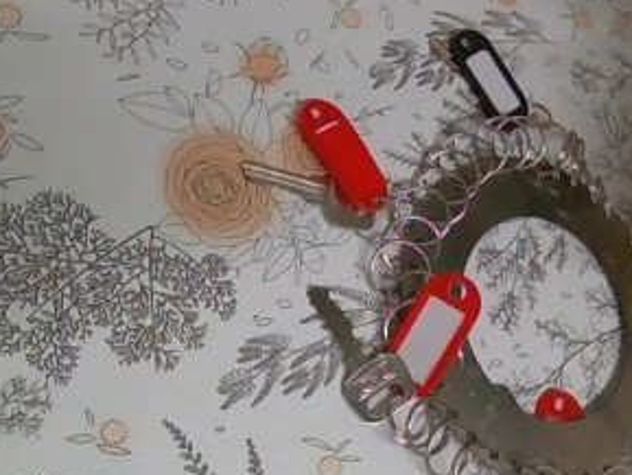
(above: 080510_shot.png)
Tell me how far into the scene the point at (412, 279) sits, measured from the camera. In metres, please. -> 0.326 m
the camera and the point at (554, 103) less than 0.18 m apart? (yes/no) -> No
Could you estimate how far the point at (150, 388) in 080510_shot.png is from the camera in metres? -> 0.273 m
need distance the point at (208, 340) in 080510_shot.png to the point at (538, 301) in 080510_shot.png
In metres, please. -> 0.144 m
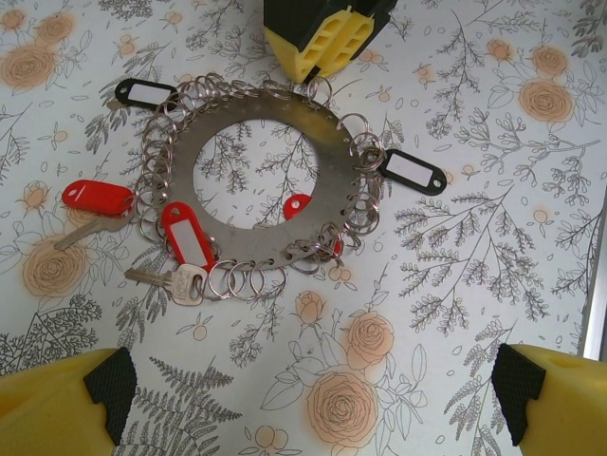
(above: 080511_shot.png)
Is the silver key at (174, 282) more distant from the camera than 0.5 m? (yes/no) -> No
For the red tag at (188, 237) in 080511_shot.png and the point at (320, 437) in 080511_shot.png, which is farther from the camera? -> The red tag at (188, 237) in 080511_shot.png
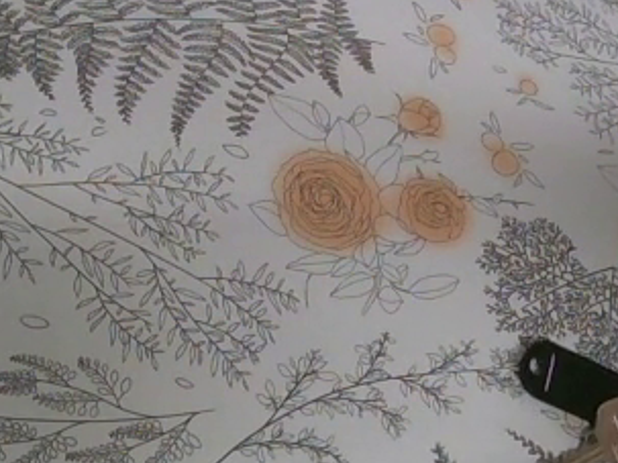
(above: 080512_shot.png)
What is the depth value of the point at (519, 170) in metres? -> 0.317 m
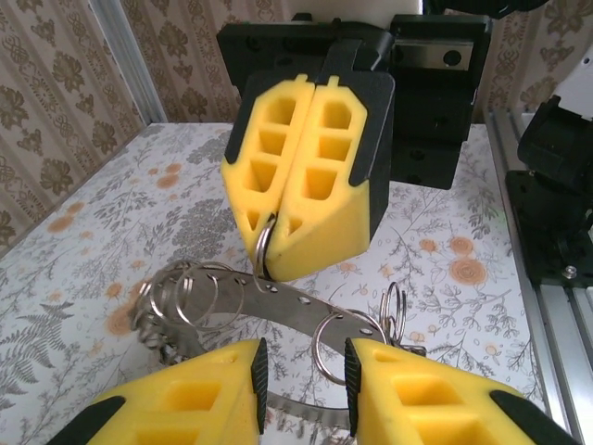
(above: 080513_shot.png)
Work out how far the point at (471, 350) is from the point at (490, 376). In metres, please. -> 0.027 m
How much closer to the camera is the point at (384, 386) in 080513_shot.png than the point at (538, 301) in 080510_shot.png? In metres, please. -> 0.283 m
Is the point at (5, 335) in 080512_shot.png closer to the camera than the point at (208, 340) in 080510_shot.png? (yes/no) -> Yes
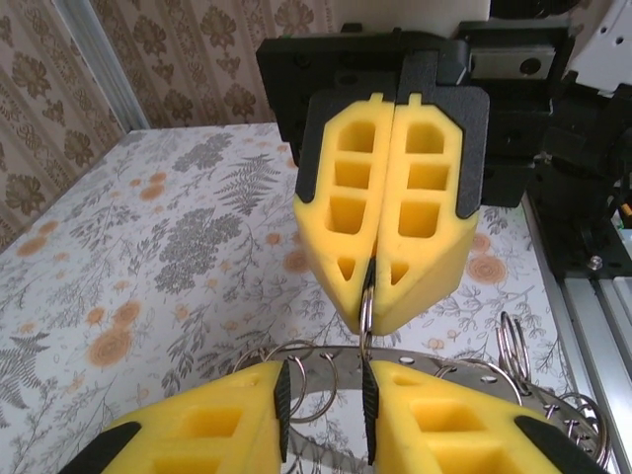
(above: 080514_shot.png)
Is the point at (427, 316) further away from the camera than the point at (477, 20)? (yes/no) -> Yes
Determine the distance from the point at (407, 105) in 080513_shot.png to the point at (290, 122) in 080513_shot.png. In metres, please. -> 0.049 m
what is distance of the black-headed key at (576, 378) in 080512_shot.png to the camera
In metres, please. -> 0.281 m
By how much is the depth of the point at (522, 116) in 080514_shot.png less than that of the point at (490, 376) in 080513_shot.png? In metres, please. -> 0.191 m
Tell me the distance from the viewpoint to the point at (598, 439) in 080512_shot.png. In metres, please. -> 0.277 m
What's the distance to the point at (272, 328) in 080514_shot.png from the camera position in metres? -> 0.386 m
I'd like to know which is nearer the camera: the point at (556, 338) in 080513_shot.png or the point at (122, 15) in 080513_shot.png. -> The point at (556, 338) in 080513_shot.png
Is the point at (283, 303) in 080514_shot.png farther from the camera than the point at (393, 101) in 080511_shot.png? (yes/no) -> Yes
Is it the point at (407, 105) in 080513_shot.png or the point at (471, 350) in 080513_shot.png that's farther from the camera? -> The point at (471, 350) in 080513_shot.png
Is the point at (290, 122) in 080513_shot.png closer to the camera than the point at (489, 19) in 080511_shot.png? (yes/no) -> Yes
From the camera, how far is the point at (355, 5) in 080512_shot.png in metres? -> 0.326 m
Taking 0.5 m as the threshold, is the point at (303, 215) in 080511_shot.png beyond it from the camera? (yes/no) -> No
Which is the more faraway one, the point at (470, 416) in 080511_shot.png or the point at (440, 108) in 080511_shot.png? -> The point at (440, 108) in 080511_shot.png
